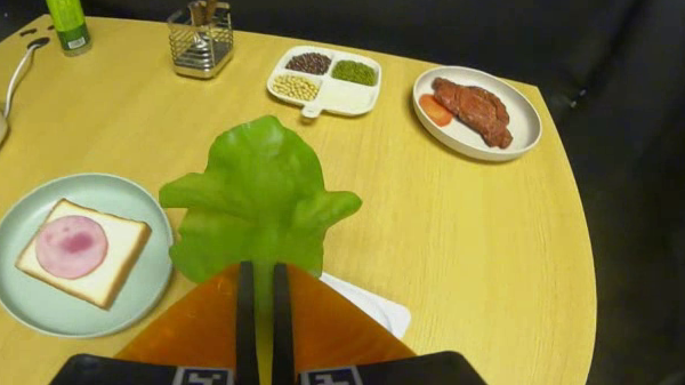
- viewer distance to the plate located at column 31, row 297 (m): 0.257
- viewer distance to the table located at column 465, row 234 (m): 0.395
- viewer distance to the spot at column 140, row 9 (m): 0.619
